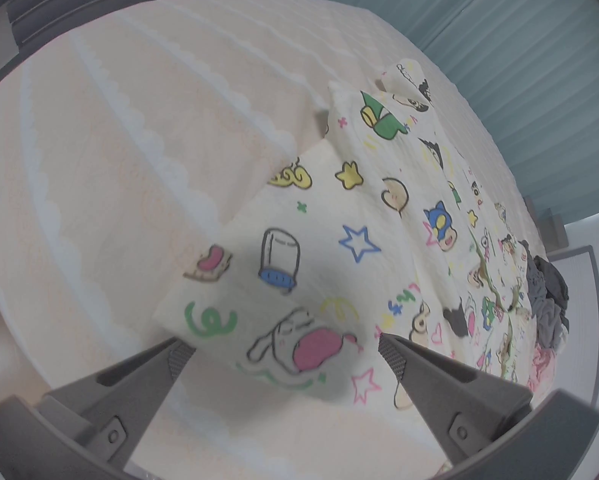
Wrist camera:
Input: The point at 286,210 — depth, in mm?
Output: 117 millimetres
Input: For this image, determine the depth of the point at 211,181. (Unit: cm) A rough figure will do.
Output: 11 centimetres
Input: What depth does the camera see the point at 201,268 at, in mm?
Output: 92 millimetres
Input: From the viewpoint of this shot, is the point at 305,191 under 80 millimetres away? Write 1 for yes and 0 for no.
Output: 0
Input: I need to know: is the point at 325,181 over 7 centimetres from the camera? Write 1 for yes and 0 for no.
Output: 1
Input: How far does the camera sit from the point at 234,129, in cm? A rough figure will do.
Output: 12 centimetres
